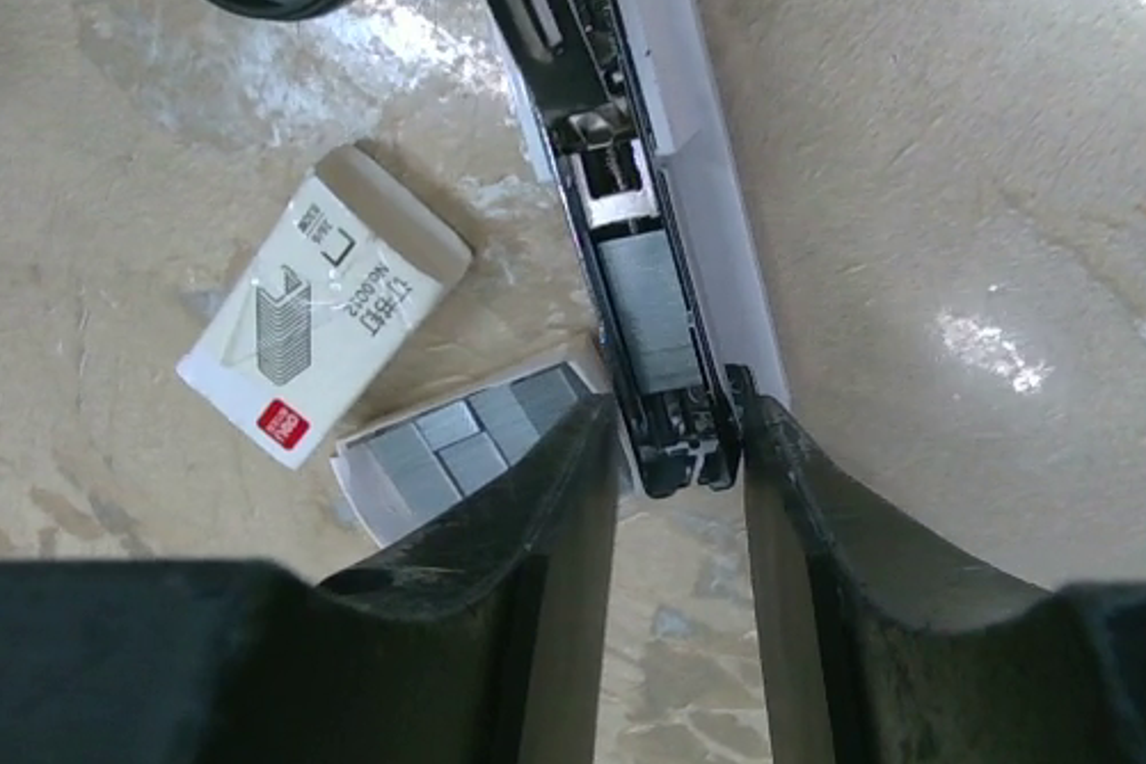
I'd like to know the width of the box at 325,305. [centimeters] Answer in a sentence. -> Width-wise, the box at 325,305 comes in at 2.9 centimeters.
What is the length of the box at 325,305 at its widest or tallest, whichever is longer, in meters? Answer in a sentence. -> In the real world, the longest dimension of the box at 325,305 is about 0.056 meters.
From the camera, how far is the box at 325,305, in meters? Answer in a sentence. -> From the viewpoint of this photo, the box at 325,305 is 0.158 meters away.
